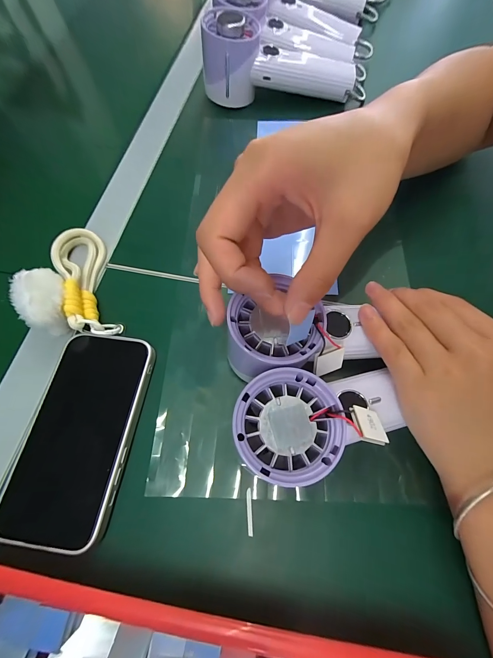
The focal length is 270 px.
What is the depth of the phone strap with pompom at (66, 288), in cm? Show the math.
Edges: (11, 279), (123, 331)
True size ≈ 10.7 cm
Size in pixels = sqrt((123 - 11)^2 + (331 - 279)^2) = 123 px
Distance from the camera = focal length * true size / size in pixels = 270 * 10.7 / 123 = 23.5 cm
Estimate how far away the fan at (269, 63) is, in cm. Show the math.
Edges: (203, 76), (365, 70)
True size ≈ 18.5 cm
Size in pixels = sqrt((365 - 203)^2 + (76 - 70)^2) = 162 px
Distance from the camera = focal length * true size / size in pixels = 270 * 18.5 / 162 = 30.8 cm
